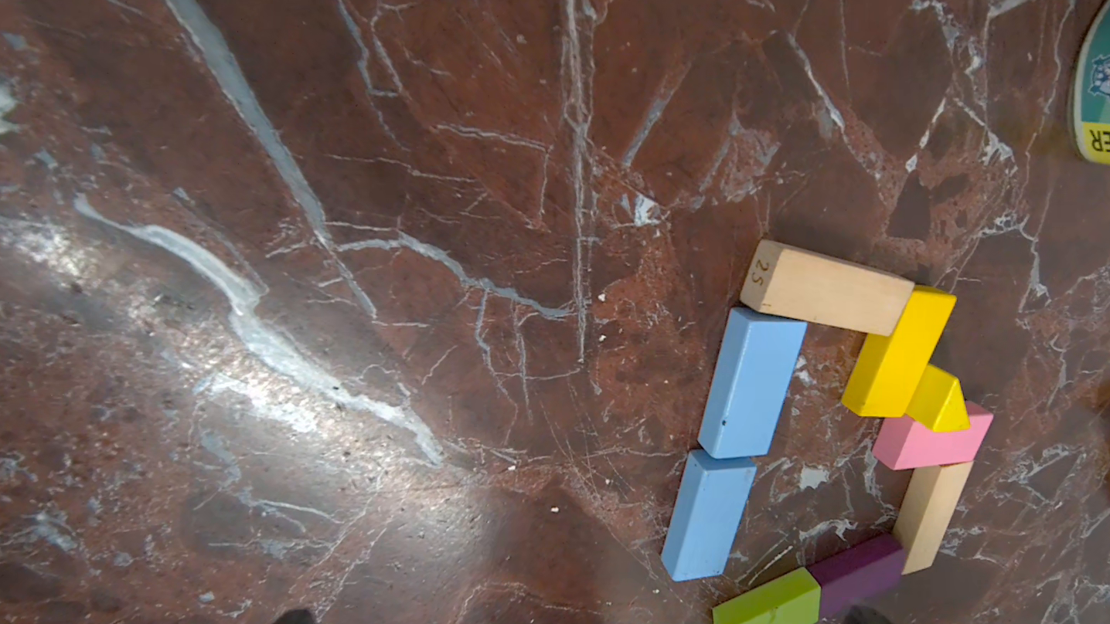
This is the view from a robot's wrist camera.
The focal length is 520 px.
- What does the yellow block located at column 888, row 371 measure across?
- 0.033 m
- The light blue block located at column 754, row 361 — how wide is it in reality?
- 0.033 m
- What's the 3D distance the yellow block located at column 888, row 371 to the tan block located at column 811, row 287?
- 0.069 m
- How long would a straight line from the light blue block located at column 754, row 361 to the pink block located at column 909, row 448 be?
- 0.122 m
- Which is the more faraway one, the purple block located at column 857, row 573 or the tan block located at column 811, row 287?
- the purple block
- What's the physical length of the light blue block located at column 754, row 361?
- 0.061 m
